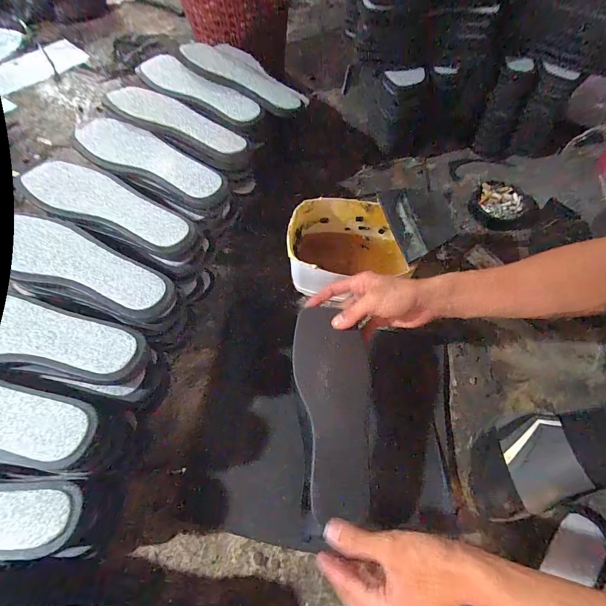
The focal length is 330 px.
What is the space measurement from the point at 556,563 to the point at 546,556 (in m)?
0.011

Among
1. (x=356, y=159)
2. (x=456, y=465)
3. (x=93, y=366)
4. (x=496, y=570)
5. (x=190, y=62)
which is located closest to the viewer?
(x=496, y=570)

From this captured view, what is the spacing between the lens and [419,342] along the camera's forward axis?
20.46 inches

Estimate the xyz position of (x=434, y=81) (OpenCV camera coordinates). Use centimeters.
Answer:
(23.4, -39.2, 58.5)

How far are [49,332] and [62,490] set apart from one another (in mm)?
165

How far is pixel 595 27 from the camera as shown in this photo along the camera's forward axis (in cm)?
57.9

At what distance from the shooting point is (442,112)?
650 millimetres

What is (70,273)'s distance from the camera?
40.0 centimetres

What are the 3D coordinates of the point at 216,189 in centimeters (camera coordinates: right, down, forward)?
(-11.9, -15.6, 46.2)

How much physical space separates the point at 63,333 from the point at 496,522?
57.0 centimetres

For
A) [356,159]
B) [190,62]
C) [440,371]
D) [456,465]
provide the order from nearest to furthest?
[456,465] → [440,371] → [190,62] → [356,159]

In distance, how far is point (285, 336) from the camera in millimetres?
507

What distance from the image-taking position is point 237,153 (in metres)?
0.498

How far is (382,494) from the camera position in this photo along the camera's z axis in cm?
42.8

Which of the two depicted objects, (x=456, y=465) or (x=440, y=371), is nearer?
(x=456, y=465)

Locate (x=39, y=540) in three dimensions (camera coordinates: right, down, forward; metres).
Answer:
(-0.246, 0.223, 0.308)

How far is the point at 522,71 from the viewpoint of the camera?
60.4 centimetres

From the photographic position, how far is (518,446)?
0.409 metres

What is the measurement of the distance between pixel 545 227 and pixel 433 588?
63.6 centimetres

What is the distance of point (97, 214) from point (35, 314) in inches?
5.79

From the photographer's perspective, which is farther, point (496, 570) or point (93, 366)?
point (93, 366)

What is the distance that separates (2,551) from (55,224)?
1.160ft

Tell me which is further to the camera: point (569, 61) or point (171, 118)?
point (569, 61)
